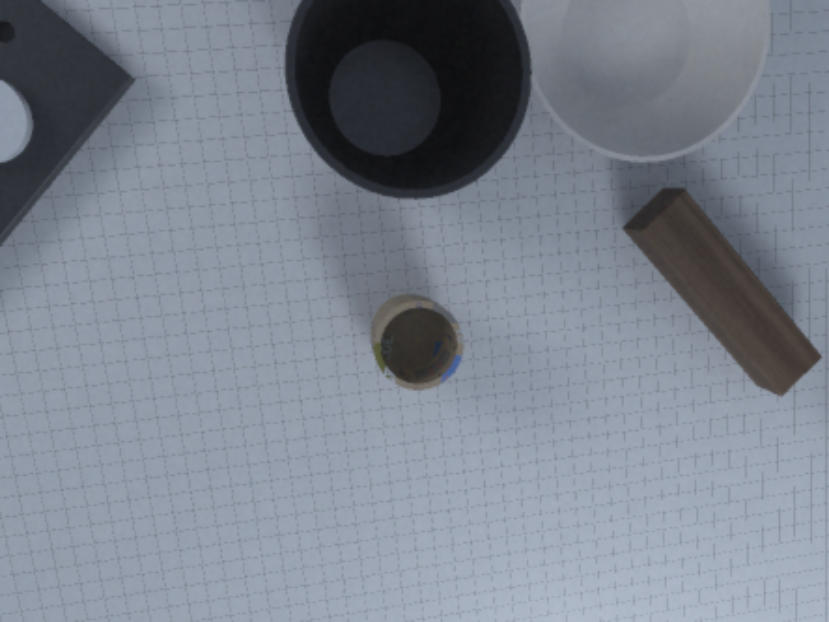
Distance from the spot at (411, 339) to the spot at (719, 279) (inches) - 5.4 inches
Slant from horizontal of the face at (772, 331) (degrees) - 0°
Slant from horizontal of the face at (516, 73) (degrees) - 84°
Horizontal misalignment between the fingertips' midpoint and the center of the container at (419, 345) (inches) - 0.9 inches
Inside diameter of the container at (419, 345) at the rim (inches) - 1.2 inches
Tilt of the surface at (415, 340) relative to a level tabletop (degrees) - 0°
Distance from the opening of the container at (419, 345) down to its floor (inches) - 1.2 inches
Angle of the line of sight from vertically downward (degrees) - 10°
